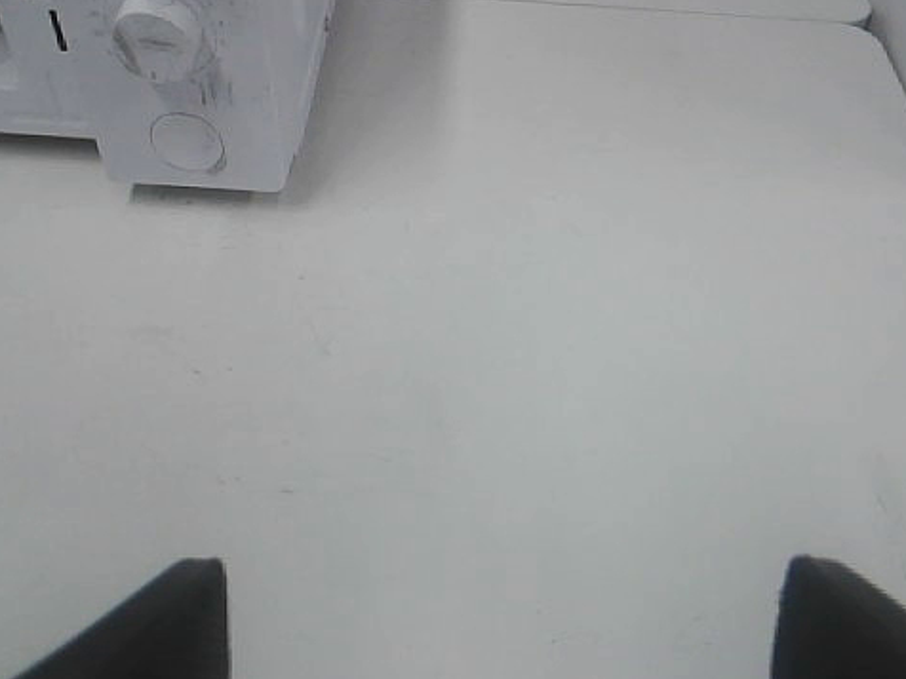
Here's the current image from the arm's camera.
Is rightward gripper motion going to take it toward the round button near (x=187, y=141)?
=> no
To avoid the round button, does the gripper need to move down or up in the image?
=> down
To line up with the microwave near (x=174, y=63), should the gripper slide right or left?
=> left
